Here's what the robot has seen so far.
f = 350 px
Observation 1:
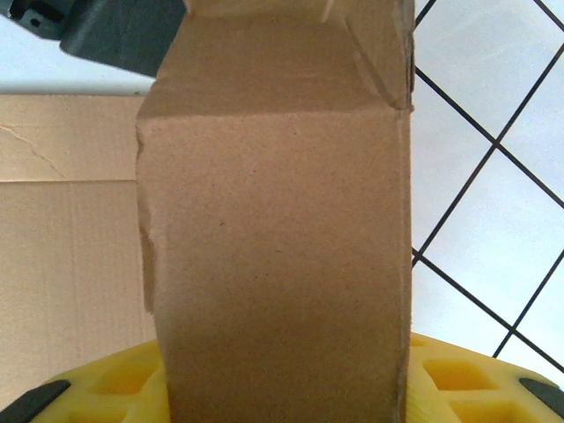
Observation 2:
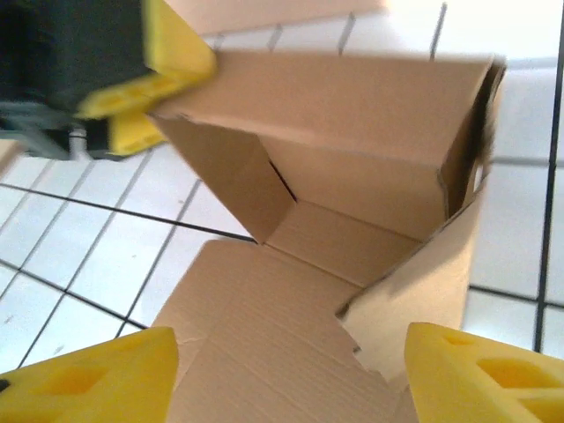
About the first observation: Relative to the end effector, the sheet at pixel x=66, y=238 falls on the left.
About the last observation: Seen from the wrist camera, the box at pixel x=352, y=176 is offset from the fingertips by 42 millimetres right.
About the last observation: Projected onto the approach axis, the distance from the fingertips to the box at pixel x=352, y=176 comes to 138 millimetres.
